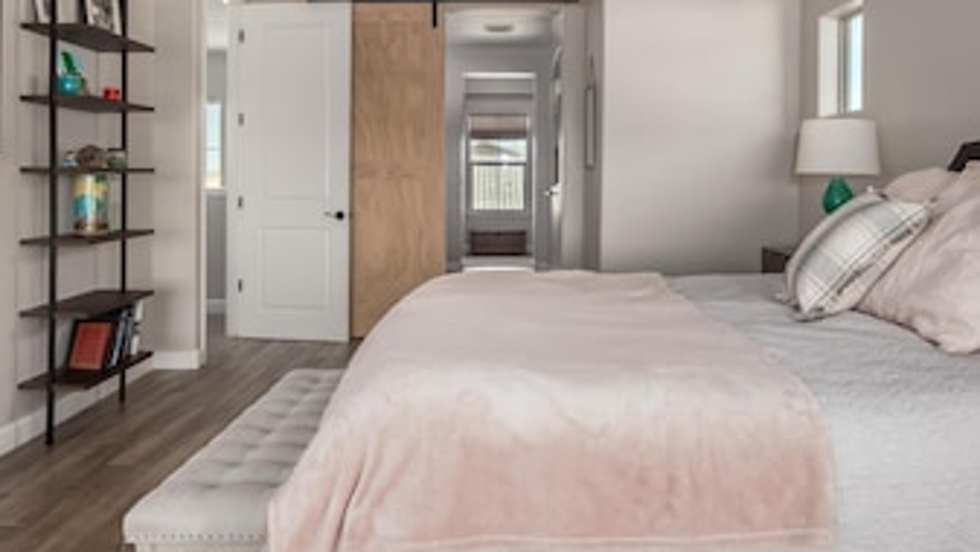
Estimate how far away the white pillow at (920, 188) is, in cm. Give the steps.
Opposite edges: (883, 186), (951, 185)
Physical size ~ 21.9 cm
Size in the image = sqrt((951 - 883)**2 + (186 - 185)**2) = 68 px
Focal length ~ 800 px
Depth = focal length * physical size / size in the image = 800 * 21.9 / 68 = 257.6 cm
